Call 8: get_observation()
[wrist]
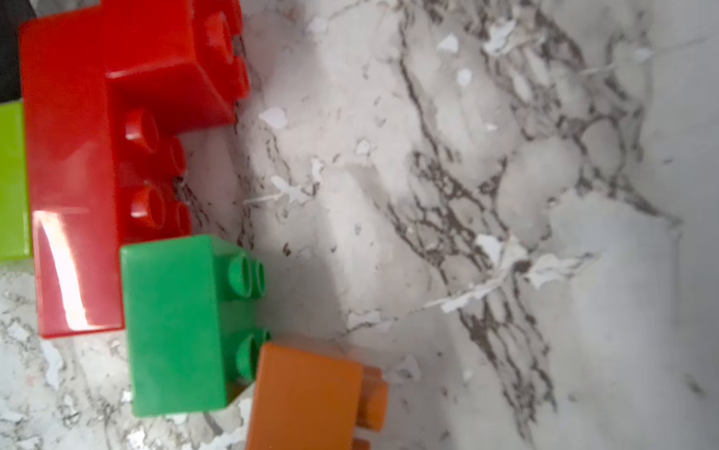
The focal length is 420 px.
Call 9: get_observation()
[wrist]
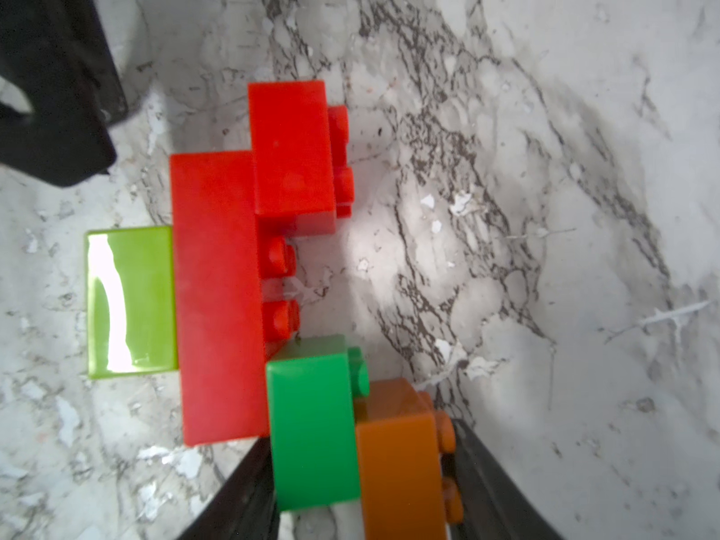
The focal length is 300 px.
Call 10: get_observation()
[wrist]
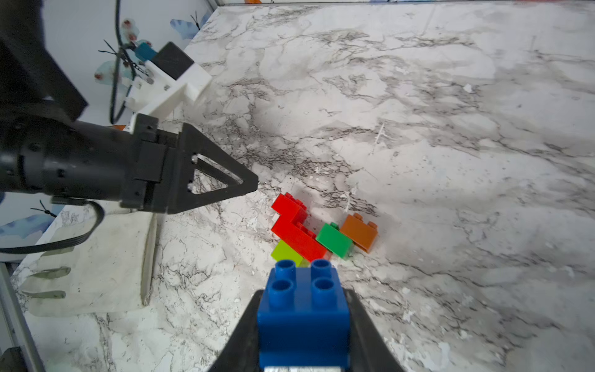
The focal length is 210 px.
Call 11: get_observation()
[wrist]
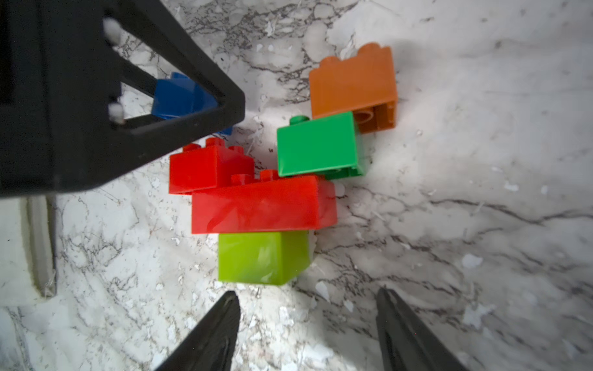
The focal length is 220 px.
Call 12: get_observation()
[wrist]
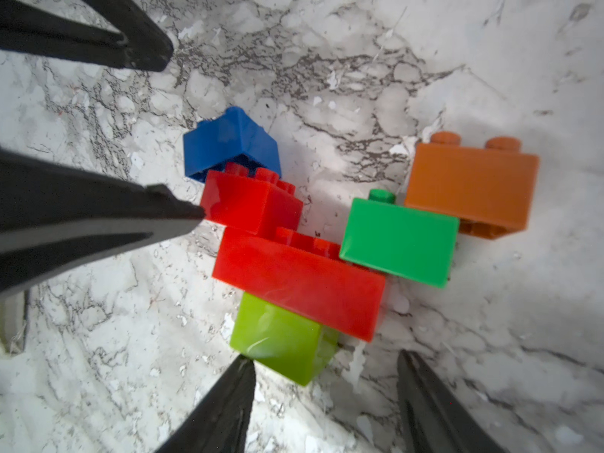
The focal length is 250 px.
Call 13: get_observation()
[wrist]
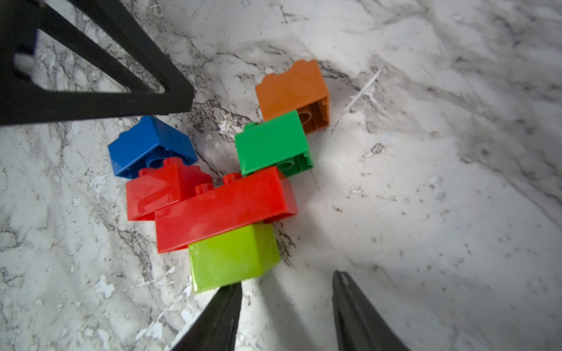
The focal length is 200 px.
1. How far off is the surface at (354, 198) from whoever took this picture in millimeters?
106 millimetres
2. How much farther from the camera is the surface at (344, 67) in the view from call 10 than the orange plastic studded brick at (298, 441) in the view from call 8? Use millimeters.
258 millimetres
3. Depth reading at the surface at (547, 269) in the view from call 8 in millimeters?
109 millimetres
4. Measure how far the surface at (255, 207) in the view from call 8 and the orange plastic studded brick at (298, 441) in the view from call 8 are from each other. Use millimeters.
58 millimetres
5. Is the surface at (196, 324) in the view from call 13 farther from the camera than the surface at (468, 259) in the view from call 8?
no
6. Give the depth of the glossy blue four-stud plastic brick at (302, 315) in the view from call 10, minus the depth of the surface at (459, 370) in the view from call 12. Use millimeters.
-23 millimetres
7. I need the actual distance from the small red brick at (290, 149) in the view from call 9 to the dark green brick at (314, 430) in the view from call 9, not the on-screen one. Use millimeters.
63 millimetres
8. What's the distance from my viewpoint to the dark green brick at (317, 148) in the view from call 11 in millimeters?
83 millimetres
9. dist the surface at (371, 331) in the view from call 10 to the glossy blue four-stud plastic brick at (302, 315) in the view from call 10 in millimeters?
21 millimetres
